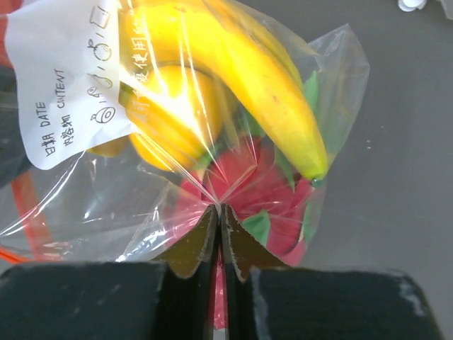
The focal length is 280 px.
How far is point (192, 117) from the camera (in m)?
0.160
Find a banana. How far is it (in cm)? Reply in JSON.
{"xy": [186, 28], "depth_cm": 14.7}
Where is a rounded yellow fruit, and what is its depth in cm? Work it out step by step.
Position in the image: (177, 108)
Edge pixels: (131, 95), (215, 138)
Size in pixels = √((215 − 131)² + (138 − 95)²) = 94 px
Real size ≈ 5.3 cm
Distance = focal length × real size ÷ size in pixels = 280 × 5.3 ÷ 94 = 15.8 cm
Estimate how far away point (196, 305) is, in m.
0.049
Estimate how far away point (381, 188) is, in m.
0.219
